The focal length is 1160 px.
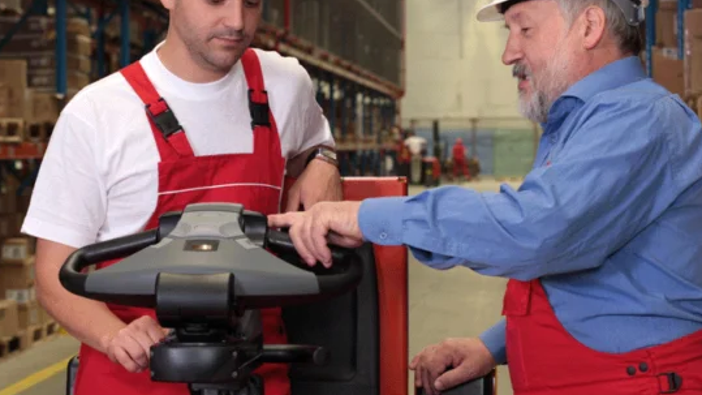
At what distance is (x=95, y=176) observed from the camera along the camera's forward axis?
263cm

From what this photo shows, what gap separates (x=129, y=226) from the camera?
105 inches

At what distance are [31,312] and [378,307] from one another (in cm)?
649

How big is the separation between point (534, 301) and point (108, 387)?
3.16 ft

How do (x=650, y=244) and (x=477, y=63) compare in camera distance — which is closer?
(x=650, y=244)

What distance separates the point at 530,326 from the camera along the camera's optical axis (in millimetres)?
2458

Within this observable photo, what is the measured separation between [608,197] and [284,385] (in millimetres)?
951

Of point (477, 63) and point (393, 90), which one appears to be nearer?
point (393, 90)

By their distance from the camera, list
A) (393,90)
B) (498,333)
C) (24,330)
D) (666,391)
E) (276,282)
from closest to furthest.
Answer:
(276,282)
(666,391)
(498,333)
(24,330)
(393,90)

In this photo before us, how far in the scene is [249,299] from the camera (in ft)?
6.28

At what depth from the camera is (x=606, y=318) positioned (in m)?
2.35

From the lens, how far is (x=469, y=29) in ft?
113

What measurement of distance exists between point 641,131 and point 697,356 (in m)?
0.48

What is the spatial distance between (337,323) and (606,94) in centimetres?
91

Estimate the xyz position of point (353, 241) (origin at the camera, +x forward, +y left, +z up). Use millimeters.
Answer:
(2221, -5, -85)

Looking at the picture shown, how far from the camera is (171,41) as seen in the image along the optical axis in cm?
275

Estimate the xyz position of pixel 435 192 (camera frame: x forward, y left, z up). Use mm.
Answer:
(2192, -160, 10)

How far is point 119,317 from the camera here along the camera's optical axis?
2646mm

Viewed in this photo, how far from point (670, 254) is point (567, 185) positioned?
1.03ft

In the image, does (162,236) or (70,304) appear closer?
(162,236)

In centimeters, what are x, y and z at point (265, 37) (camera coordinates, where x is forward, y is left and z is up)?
(1363, 101, 189)

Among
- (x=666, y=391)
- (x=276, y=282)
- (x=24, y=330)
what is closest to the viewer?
(x=276, y=282)

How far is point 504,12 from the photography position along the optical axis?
8.43 feet
